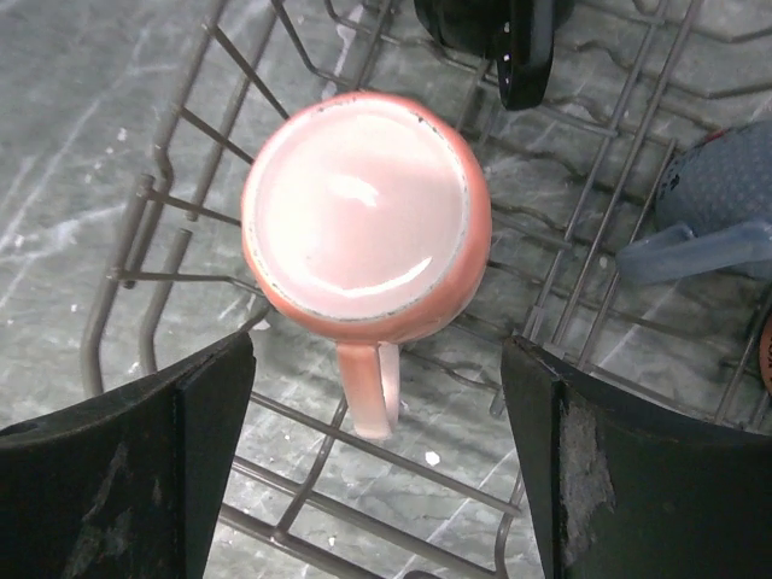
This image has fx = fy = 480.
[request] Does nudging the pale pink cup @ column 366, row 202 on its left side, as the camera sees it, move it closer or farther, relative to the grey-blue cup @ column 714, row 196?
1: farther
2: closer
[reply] 2: closer
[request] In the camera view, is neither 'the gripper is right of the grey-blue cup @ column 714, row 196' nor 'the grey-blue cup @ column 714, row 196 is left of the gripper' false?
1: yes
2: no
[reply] 2: no
